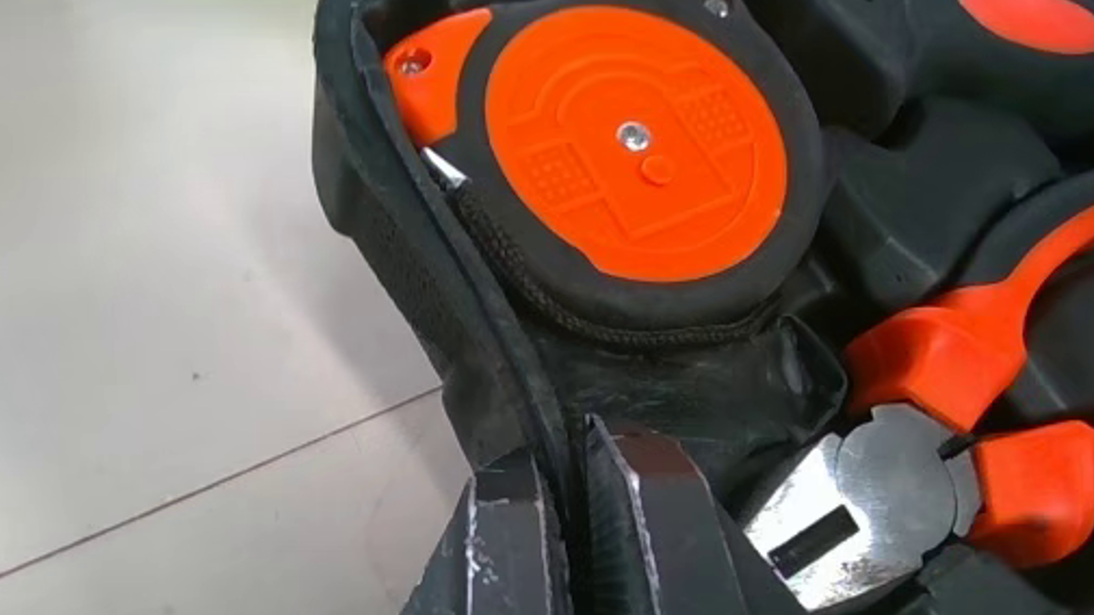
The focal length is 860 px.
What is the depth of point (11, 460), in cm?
14.7
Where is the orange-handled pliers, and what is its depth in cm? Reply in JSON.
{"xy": [876, 496], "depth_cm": 11.8}
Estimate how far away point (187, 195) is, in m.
0.20
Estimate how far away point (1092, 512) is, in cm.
12.0
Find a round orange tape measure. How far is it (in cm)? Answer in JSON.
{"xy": [627, 122], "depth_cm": 12.1}
